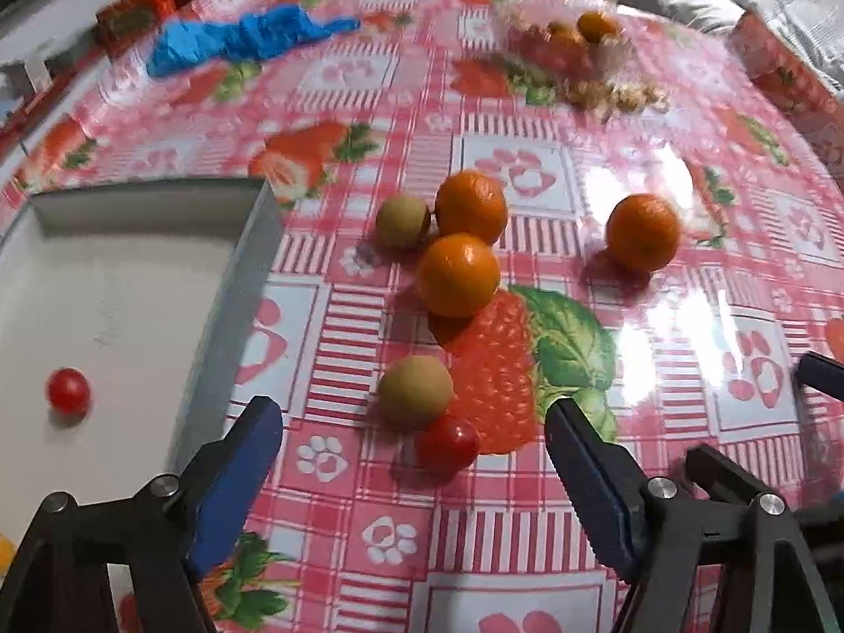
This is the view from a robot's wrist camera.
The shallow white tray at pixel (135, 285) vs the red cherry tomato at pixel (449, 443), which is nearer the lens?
Looks like the red cherry tomato.
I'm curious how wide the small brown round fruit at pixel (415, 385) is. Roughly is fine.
3 cm
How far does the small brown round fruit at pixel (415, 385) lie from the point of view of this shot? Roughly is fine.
The camera is 14 cm from the small brown round fruit at pixel (415, 385).
